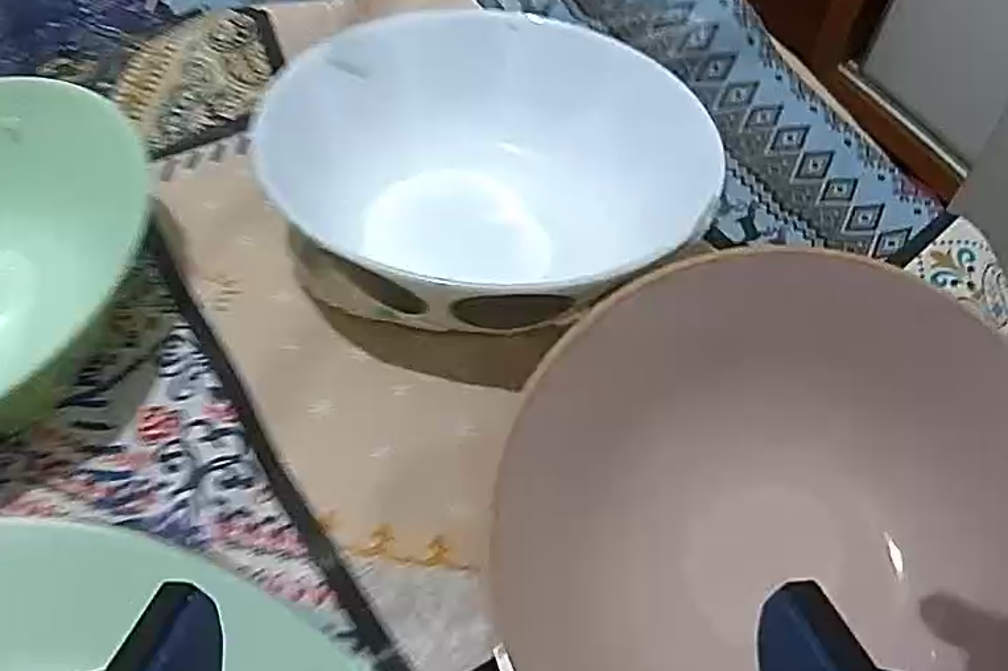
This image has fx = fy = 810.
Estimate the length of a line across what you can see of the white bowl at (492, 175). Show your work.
True span ≈ 13.9 cm
Opposite edges: (253, 172), (726, 172)
Apparent span = 726 − 253 = 473 px
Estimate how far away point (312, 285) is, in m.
0.244
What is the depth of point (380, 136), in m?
0.279
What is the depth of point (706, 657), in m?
0.193
